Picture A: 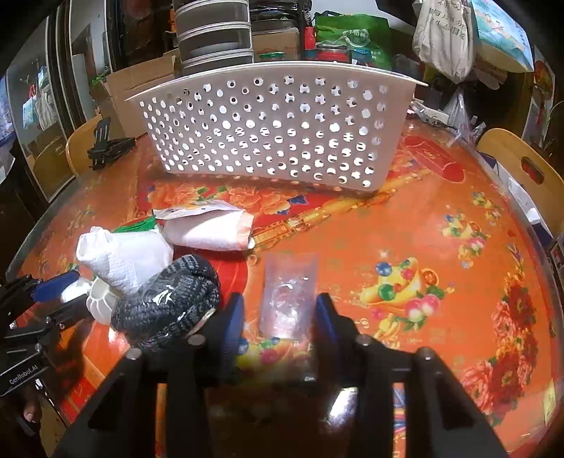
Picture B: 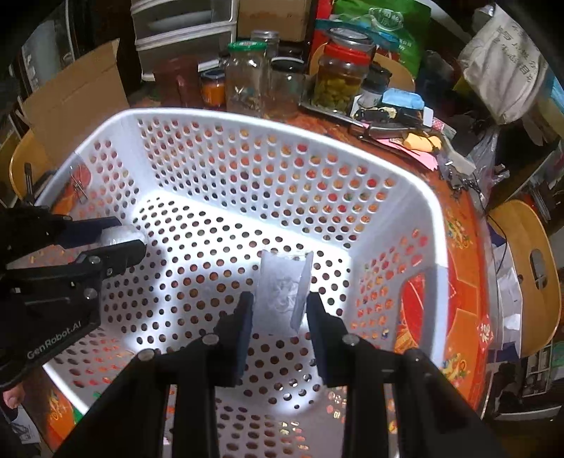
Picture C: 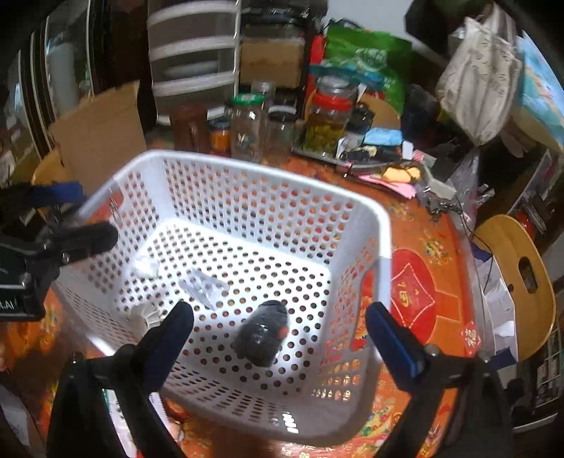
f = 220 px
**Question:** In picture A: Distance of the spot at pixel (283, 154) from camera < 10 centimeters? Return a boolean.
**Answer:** False

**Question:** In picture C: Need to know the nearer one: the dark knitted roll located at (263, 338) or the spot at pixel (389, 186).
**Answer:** The dark knitted roll located at (263, 338) is nearer the lens.

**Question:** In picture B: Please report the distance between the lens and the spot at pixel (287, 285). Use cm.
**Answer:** Estimated at 13.1 centimeters.

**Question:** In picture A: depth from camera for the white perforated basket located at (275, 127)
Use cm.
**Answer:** 16.0 centimeters or so.

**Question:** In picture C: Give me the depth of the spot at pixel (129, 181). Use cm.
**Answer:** I'd say 21.5 centimeters.

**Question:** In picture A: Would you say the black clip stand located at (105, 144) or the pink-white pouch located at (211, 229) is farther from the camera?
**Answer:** That's the black clip stand.

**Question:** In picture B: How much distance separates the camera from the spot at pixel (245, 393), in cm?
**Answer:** 15.4 centimeters from the camera.

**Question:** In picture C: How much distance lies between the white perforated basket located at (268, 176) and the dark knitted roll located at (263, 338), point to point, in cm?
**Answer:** Around 16.4 centimeters.

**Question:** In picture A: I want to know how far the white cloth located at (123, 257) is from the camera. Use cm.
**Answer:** It's about 9.5 centimeters away.

